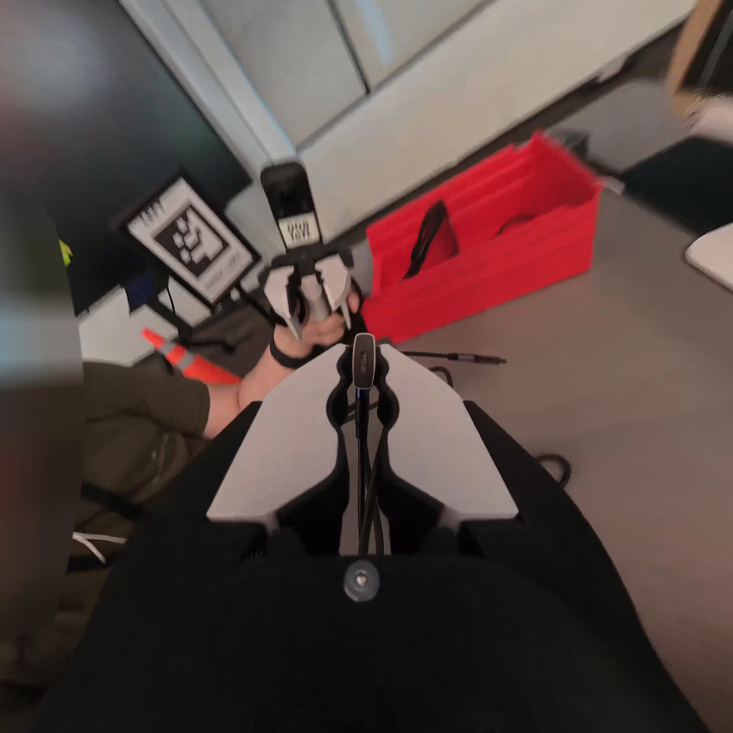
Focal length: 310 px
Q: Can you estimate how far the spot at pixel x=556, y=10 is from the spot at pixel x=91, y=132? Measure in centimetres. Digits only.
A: 277.2
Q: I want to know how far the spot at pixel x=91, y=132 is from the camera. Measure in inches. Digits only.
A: 46.6
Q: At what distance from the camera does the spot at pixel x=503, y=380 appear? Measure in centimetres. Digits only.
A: 34.6
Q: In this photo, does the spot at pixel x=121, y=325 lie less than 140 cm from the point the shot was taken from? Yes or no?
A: No.
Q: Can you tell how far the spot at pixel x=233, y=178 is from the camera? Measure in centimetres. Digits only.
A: 129.7
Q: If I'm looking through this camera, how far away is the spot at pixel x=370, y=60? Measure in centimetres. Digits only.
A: 216.5
